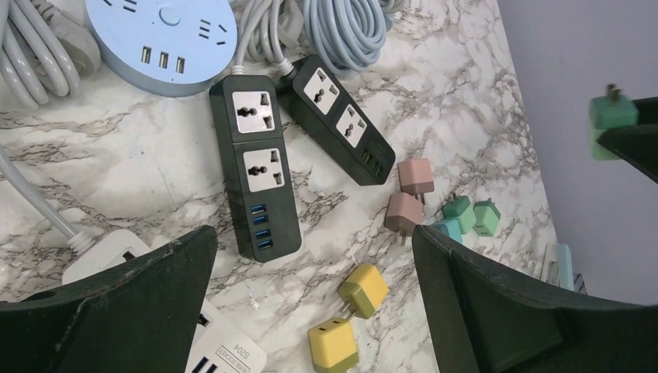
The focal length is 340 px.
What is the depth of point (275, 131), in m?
0.296
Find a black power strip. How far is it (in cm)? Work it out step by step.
Location: (243, 95)
Endpoints: (239, 75), (272, 260)
Span in pixels = sqrt((272 - 239)**2 + (260 - 75)**2) = 188 px
Actual span ~ 15.8 cm
Depth = focal length * actual span / span in pixels = 340 * 15.8 / 188 = 28.6 cm
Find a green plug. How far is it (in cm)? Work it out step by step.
Location: (487, 214)
Endpoints: (487, 200), (487, 236)
Span in pixels = 236 - 200 = 36 px
Actual span ~ 5.9 cm
Depth = focal length * actual span / span in pixels = 340 * 5.9 / 36 = 55.7 cm
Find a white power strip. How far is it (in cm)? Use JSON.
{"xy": [225, 351], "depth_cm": 25.8}
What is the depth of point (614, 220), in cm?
70.4
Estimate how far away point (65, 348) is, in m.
0.063
